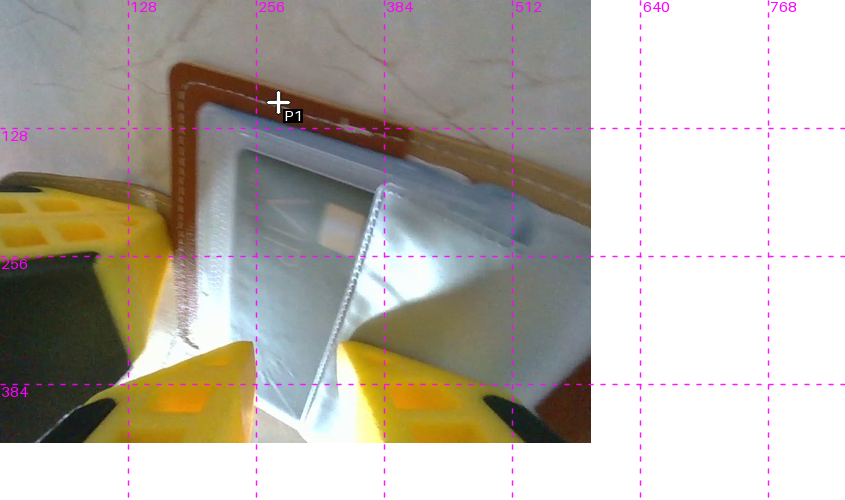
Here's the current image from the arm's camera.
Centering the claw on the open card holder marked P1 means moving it 0.4 cm to the left and 6.1 cm up.
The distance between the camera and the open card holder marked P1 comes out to 7.9 cm.
